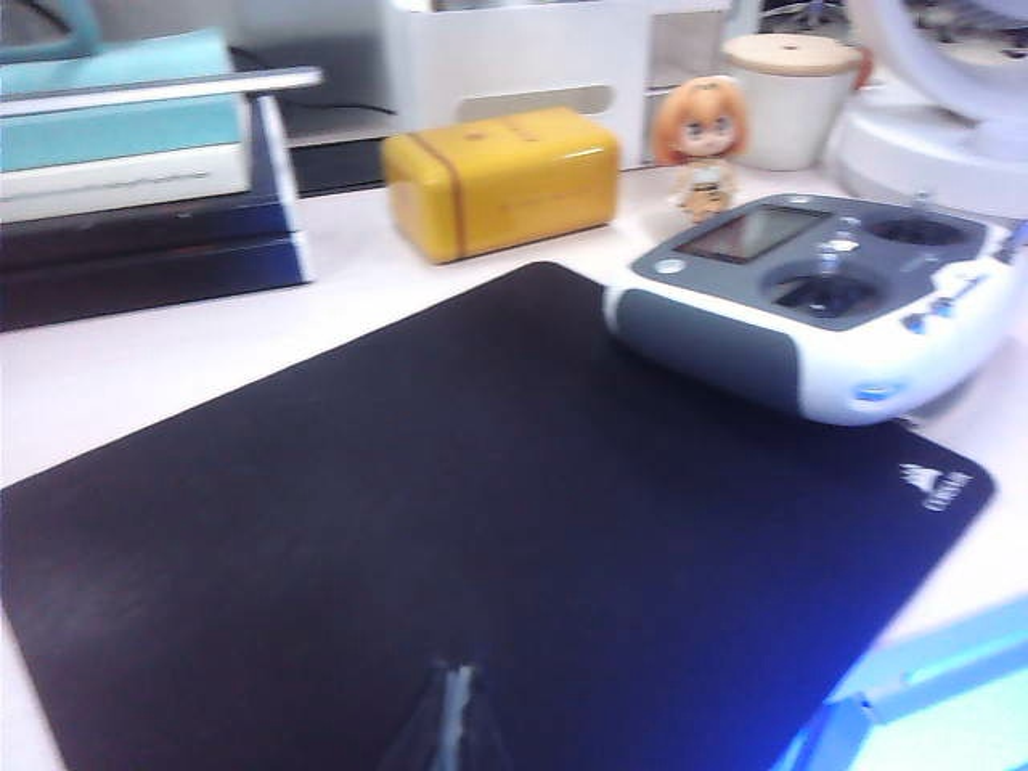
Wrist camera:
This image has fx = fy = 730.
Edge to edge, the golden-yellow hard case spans 9.0 centimeters.
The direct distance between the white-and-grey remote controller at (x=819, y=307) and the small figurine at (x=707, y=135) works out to 17.0 centimeters.
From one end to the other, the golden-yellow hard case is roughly 15.4 centimeters.
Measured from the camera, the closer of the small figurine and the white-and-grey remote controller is the white-and-grey remote controller.
